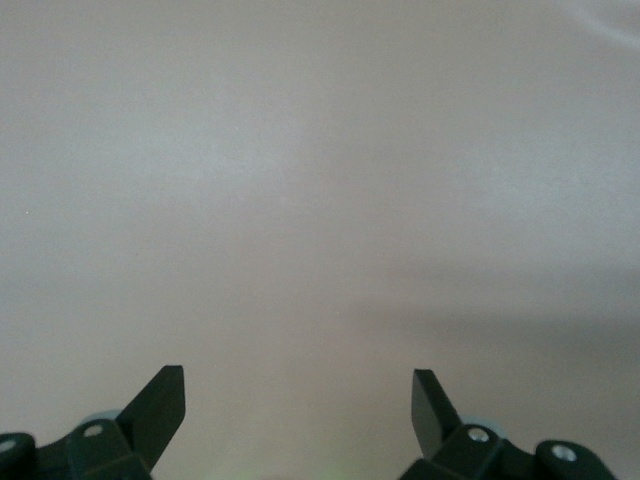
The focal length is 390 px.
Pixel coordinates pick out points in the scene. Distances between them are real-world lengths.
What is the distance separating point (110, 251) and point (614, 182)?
2.790 feet

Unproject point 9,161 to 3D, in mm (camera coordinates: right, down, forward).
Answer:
(-528, -140, 647)

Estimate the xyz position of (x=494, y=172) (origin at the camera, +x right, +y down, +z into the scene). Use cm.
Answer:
(28.2, -11.8, 63.5)

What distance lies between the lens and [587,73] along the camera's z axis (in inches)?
24.35

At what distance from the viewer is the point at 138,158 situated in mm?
644

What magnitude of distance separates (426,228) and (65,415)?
71.3 centimetres

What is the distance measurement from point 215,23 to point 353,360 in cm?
60.4

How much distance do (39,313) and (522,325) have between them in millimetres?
833

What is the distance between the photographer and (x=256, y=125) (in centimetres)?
63.6

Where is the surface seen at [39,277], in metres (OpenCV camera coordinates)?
(-0.490, 0.057, 0.663)

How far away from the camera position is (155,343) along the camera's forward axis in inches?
26.35

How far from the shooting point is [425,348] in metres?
0.661

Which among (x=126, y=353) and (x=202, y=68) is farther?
(x=126, y=353)

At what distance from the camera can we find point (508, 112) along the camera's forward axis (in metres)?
0.627

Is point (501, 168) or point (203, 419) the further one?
point (203, 419)

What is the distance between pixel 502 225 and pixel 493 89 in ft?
0.728

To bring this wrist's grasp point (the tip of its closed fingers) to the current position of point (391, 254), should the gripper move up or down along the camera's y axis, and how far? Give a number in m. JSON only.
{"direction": "up", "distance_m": 0.045}

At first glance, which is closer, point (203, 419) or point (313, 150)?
point (313, 150)

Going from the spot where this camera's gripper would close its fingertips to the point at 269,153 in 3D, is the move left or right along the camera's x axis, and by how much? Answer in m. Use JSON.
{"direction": "left", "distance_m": 0.078}

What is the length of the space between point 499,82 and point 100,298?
76.0 cm

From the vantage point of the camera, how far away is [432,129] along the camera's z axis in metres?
0.632

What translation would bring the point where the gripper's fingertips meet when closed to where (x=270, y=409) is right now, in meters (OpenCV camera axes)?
(-0.082, 0.227, 0.511)

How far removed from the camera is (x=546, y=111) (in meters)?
0.625

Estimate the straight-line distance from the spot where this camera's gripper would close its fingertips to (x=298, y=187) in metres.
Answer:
0.505

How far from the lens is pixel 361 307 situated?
658 mm
